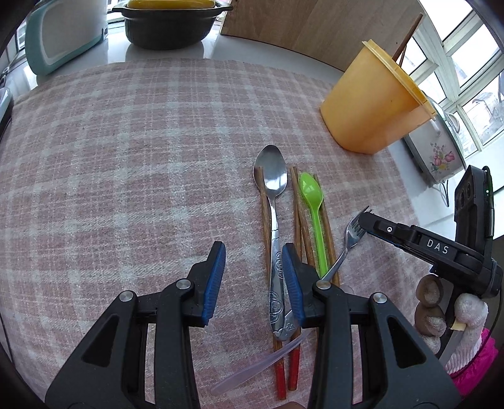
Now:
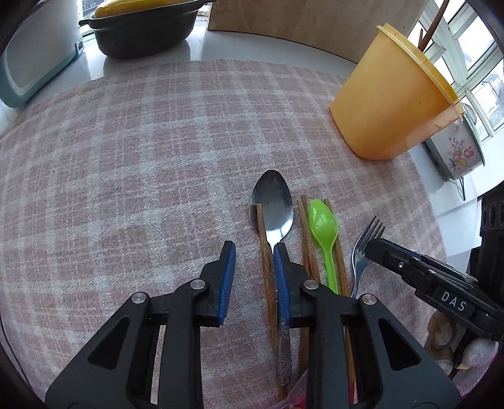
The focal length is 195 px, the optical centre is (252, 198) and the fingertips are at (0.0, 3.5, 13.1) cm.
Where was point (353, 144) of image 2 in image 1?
[338, 138]
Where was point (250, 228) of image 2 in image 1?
[253, 184]
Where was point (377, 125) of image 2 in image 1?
[357, 121]
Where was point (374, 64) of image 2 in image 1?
[358, 72]
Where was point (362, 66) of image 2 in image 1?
[348, 74]
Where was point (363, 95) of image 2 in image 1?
[347, 97]
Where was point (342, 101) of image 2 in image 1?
[330, 101]
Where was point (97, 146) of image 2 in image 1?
[129, 113]
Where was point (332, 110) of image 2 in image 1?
[321, 110]
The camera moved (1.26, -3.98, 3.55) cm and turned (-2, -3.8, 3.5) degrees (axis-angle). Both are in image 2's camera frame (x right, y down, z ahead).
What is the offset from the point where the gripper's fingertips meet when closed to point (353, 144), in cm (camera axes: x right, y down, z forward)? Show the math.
Same point in image 1: (338, 138)
Lens distortion: too large to triangulate
Estimated depth ≈ 19.6 cm
Right of the camera ≈ 11.6 cm
Down from the camera ≈ -6.2 cm
Offset = (right, down, depth) − fingertips = (11.6, -6.2, 19.6) − (0.0, 3.5, 13.1) = (11.6, -9.7, 6.5) cm
If I closed now, would that point be between the fingertips? no
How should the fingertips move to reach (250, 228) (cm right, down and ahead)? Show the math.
Same point in image 1: (253, 184)
Lens distortion: small
Without the rotation = (253, 184) rotated by (2, 3.8, -3.5) degrees = (265, 177)
Disparity in y = 177 − 228 = -51 px
Pixels from centre = 177 − 198 = -21 px
Depth = (focal length × move down − pixels from centre × move ahead) ÷ disparity = (195 × (-3.98) − (-21) × 3.55) ÷ (-51) = (-776.1 − (-74.55)) ÷ (-51) = -701.55 ÷ (-51) = 13.8 cm
Right of the camera = (x − centre x) × depth ÷ focal length = (250 − 252) × 13.8 ÷ 195 = -0.1 cm
Down from the camera = (y − centre y) × depth ÷ focal length = (228 − 198) × 13.8 ÷ 195 = 2.1 cm
Offset = (right, down, depth) − fingertips = (-0.1, 2.1, 13.8) − (0.0, 3.5, 13.1) = (-0.1, -1.4, 0.7) cm
If I closed now, would that point be between the fingertips? maybe
